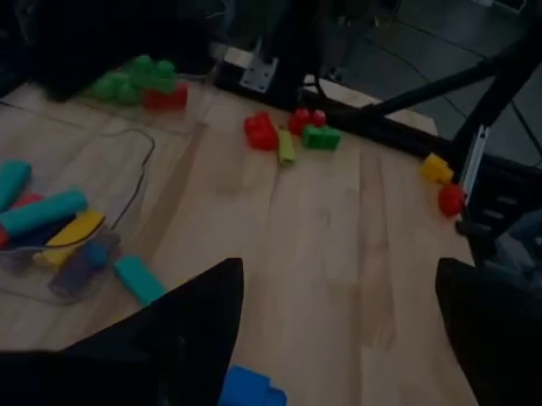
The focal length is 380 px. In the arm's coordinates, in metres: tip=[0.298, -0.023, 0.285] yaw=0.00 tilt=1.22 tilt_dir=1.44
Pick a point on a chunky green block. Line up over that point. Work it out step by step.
Chunky green block: at (8, 181)
Where the gripper would land: below the image
Error right in the image ≈ -0.267 m
Error up in the image ≈ 0.255 m
Image right, in the arm's axes = (cos(yaw), sin(yaw)) = (cos(0.00), sin(0.00)) = (1.000, 0.000)
Image up, in the arm's axes = (-sin(yaw), cos(yaw)) = (0.000, 1.000)
Move = error right · image right + error up · image up = -0.267 · (1.000, 0.000) + 0.255 · (0.000, 1.000) = (-0.267, 0.255) m
New position = tip + move = (0.298, -0.023) + (-0.267, 0.255) = (0.031, 0.232) m
Distance to move = √((-0.267)² + 0.255²) = 0.369 m
Lined up to begin with (within 0.02 m)? 0.369 ≥ 0.02, so no
